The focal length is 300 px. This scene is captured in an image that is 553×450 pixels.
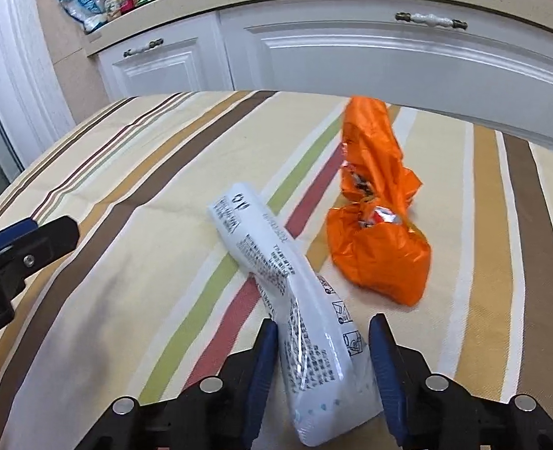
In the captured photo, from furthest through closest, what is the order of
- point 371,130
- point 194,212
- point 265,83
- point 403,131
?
1. point 265,83
2. point 403,131
3. point 194,212
4. point 371,130

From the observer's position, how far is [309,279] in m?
0.116

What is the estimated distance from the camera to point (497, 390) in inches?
3.41

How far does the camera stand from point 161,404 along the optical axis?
2.90 inches

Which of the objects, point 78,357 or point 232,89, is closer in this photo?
point 78,357

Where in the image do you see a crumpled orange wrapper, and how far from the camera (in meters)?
(378,226), 0.110 meters

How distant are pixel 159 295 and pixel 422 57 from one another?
0.522 meters

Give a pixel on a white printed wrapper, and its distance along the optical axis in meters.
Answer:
(289, 285), 0.115 meters

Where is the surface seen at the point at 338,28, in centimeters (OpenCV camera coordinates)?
(9.4, -34.8, 44.5)

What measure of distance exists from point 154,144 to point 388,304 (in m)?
0.281

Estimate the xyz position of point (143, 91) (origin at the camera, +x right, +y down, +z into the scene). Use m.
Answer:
(-0.344, -0.337, 0.658)

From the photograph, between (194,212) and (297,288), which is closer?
(297,288)

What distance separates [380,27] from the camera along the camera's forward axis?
1.363 feet

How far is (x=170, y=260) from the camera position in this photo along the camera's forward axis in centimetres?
17.4

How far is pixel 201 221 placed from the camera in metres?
0.194

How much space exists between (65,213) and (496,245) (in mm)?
353

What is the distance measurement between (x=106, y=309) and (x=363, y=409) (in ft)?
0.495

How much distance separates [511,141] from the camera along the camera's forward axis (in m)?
0.216

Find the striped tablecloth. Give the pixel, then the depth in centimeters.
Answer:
(121, 226), 20.9 centimeters

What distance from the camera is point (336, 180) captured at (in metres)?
0.201
